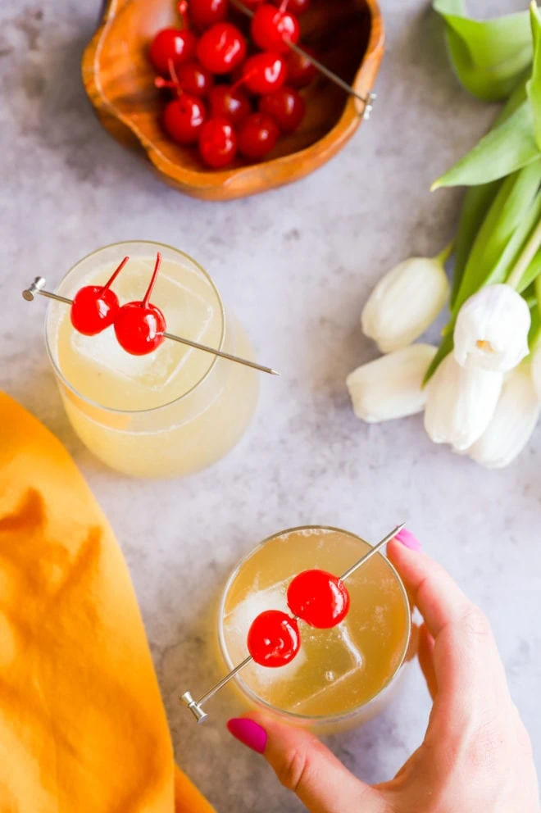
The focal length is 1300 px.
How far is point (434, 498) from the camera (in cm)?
63.0
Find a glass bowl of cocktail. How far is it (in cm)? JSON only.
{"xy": [158, 379], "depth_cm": 54.3}
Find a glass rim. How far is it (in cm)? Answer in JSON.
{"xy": [265, 702], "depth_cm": 53.6}
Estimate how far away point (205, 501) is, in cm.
62.6
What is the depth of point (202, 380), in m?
0.53
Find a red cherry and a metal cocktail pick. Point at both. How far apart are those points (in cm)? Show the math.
Red cherry: pixel (141, 322), depth ≈ 49.6 cm
Metal cocktail pick: pixel (175, 338), depth ≈ 50.2 cm
Difference across the image ≈ 1.4 cm
Depth difference = 50.2 - 49.6 = 0.6 cm
Distance = √(difference across the image² + depth difference²) = √(1.4² + 0.6²) = 1.5 cm
